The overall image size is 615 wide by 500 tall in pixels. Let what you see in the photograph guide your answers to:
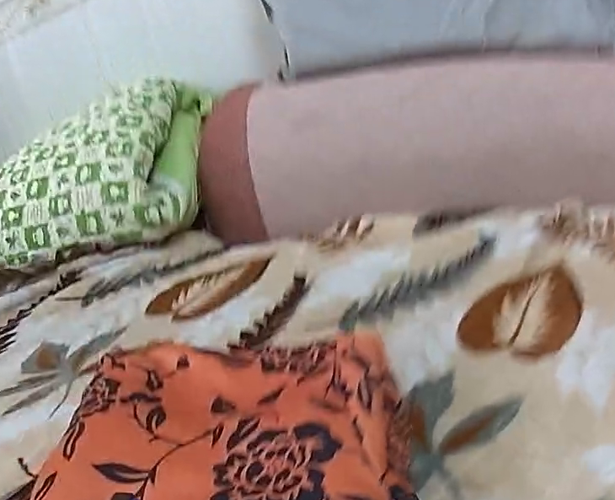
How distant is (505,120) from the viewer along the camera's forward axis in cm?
68.7

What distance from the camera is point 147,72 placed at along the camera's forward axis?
0.99 metres

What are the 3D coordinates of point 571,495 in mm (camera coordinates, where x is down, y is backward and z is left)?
(137, -259, -165)

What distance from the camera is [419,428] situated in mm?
345

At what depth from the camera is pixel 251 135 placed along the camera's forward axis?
76.2 centimetres

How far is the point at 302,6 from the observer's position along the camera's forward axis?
796 mm

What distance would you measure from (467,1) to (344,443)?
29.22 inches

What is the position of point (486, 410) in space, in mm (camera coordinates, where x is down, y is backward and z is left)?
(110, -348, -132)

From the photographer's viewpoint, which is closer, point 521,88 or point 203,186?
point 521,88

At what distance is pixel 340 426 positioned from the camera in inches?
10.84

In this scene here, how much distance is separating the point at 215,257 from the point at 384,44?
43.3 centimetres

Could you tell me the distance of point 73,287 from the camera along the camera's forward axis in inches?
26.36

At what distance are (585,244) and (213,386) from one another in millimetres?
434

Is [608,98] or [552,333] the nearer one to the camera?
[552,333]

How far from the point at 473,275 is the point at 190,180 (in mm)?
441

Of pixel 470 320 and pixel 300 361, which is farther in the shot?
pixel 470 320

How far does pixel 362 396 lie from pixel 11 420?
1.185 ft

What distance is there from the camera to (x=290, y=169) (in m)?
0.74

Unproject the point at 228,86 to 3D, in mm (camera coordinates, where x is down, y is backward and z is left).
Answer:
(-330, -990, 147)

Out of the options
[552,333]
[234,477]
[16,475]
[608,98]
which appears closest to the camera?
[234,477]

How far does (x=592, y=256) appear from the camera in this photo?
50.6cm

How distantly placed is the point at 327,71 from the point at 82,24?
55.0cm

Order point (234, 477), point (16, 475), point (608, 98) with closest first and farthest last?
point (234, 477) < point (16, 475) < point (608, 98)
